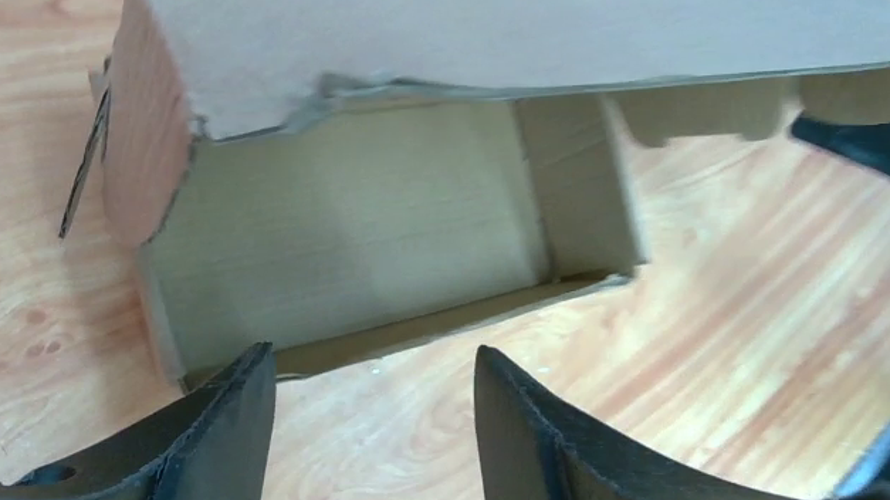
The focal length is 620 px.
Please report the left/right offset of the box at <432, 202> from the gripper. (in inches) -> Right 0.9 inches.
I need the approach-axis distance from the fingertips to the box at <432, 202>. (in inches) -> ~4.3 inches.
